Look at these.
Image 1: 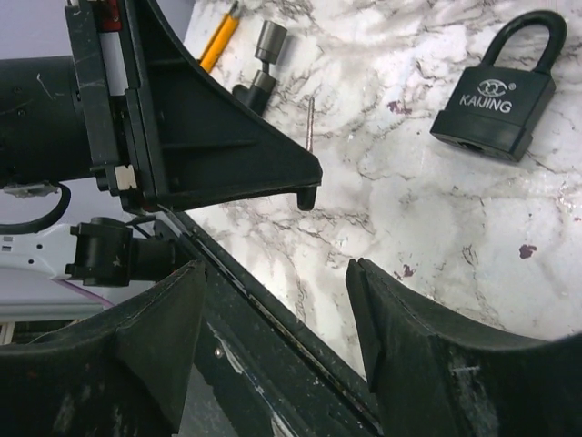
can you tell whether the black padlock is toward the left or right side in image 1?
right

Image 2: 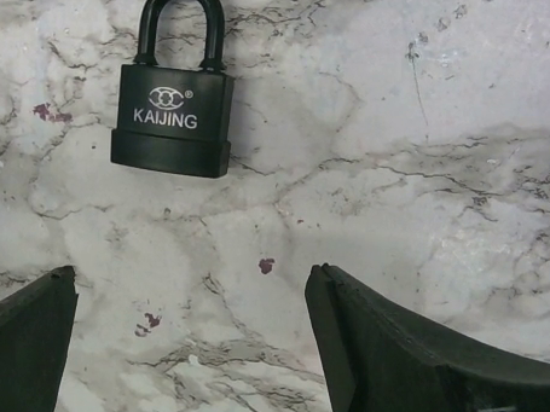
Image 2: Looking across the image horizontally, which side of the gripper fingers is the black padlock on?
left

